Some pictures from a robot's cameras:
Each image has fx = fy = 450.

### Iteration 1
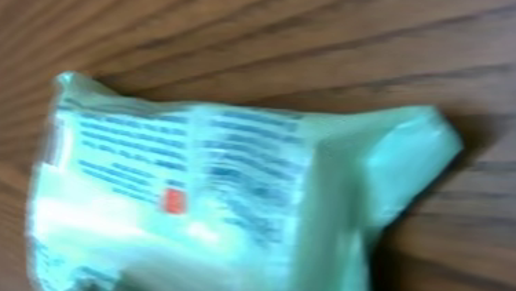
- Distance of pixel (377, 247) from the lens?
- about 0.098 meters

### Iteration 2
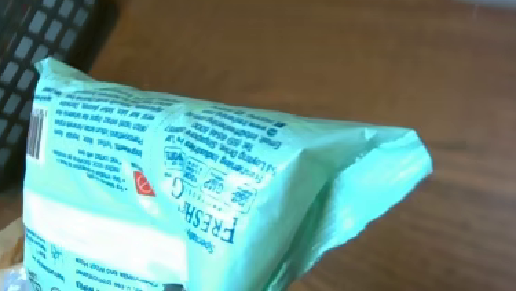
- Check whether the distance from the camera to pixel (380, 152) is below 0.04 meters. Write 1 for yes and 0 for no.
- 0
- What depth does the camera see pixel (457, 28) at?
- about 0.314 meters
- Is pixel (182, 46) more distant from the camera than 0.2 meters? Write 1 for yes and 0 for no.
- 1
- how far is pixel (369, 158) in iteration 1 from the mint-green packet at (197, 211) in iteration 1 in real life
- about 0.035 meters
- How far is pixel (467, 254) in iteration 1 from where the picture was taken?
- about 0.086 meters
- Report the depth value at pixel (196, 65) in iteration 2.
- about 0.472 meters
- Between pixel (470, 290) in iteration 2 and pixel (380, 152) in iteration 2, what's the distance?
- about 0.209 meters
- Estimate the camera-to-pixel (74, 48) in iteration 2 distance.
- about 0.580 meters
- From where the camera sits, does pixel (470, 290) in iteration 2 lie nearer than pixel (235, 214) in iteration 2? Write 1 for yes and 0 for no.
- 0
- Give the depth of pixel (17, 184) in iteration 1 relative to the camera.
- about 0.220 meters
